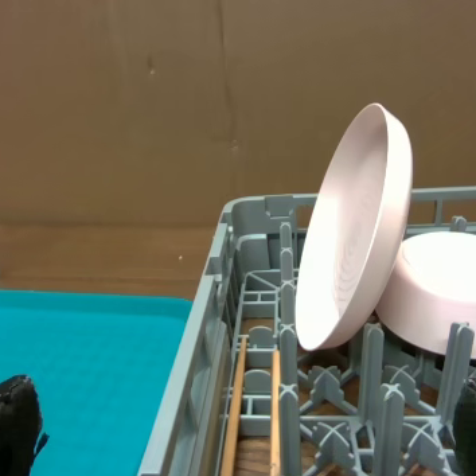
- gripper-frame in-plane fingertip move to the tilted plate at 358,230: right by 8.8 centimetres, then down by 6.5 centimetres
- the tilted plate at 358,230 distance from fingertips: 27.0 centimetres
